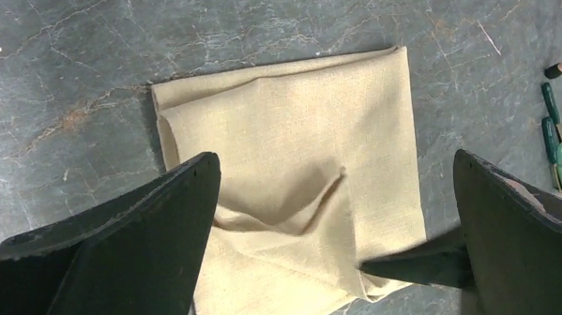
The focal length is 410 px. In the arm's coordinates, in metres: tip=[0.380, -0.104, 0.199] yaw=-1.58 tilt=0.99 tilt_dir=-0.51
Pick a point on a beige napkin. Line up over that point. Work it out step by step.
Beige napkin: at (304, 122)
Where the gripper would land: (186, 121)
Offset right in the image ≈ 0.102 m
Offset up in the image ≈ -0.007 m
Image right, in the arm's axes = (cos(yaw), sin(yaw)) = (cos(-1.58), sin(-1.58)) = (-0.009, -1.000)
Image up, in the arm's axes = (-sin(yaw), cos(yaw)) = (1.000, -0.009)
Move = offset right × image right + offset up × image up = 0.102 × (-0.009, -1.000) + (-0.007) × (1.000, -0.009) = (-0.008, -0.102) m
Goal = tip + move = (0.380, -0.104) + (-0.008, -0.102) = (0.372, -0.206) m
Distance to move = √((-0.008)² + (-0.102)²) = 0.102 m
Lined up before moving (within 0.02 m)? 0.102 ≥ 0.02, so no
